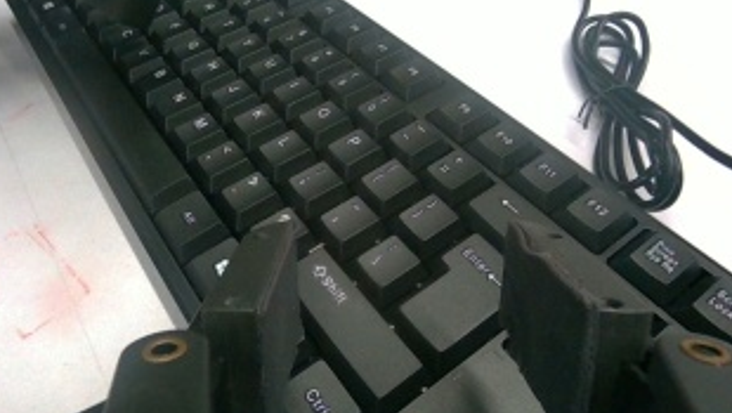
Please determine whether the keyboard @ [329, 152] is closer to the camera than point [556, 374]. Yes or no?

no

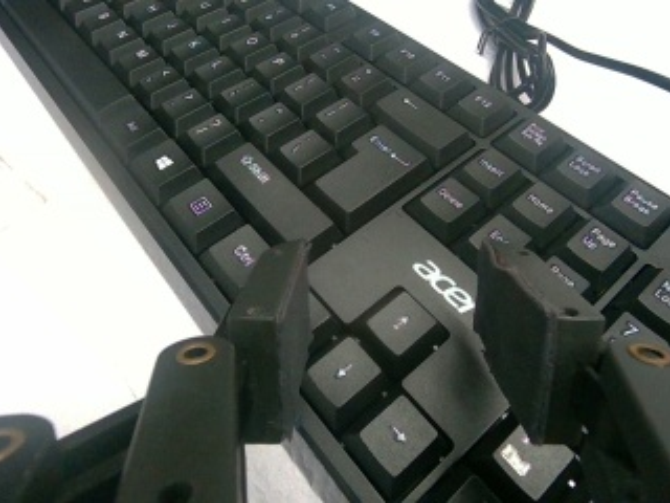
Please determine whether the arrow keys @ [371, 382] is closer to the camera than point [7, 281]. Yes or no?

yes

